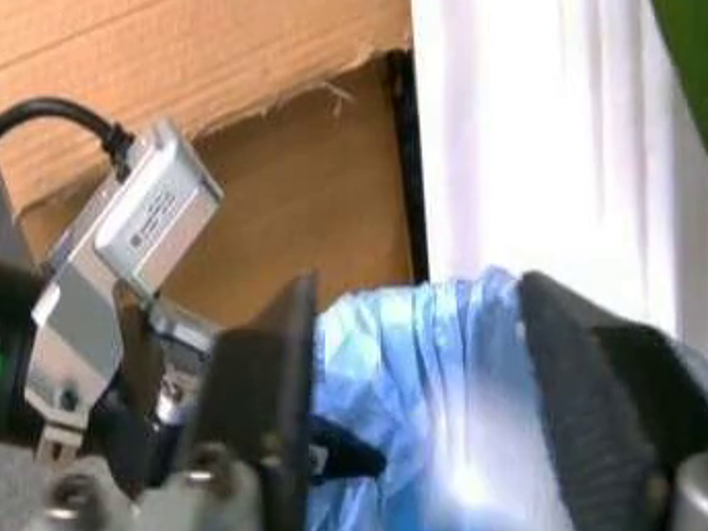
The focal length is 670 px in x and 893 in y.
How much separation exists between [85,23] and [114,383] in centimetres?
30.2

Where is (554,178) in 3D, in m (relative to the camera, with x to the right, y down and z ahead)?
(0.136, -0.044, 0.449)

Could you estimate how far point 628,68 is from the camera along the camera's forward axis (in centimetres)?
40.8

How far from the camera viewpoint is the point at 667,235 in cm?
44.2

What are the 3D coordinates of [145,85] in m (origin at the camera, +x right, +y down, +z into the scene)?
(-0.150, -0.096, 0.479)

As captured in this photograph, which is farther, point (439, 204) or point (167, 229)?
point (439, 204)

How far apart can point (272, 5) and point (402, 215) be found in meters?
0.224

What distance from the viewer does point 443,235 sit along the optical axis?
0.493 meters

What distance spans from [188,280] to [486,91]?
0.285 meters

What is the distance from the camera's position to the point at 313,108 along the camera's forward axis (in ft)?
1.951

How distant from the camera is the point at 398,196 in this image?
662mm

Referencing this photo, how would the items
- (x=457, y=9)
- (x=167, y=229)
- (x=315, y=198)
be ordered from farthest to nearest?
(x=315, y=198)
(x=457, y=9)
(x=167, y=229)

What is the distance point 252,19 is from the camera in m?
0.502

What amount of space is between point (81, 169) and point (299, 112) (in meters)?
0.196

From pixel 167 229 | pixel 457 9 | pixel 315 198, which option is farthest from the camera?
pixel 315 198

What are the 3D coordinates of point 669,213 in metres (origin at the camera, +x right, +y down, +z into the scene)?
(0.209, -0.026, 0.437)

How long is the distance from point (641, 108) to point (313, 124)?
0.284 meters

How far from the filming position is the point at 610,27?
15.92 inches

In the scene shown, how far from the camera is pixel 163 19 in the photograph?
484 mm

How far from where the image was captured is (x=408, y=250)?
2.248 ft

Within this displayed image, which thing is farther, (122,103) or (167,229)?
(122,103)

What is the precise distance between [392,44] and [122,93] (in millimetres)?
207
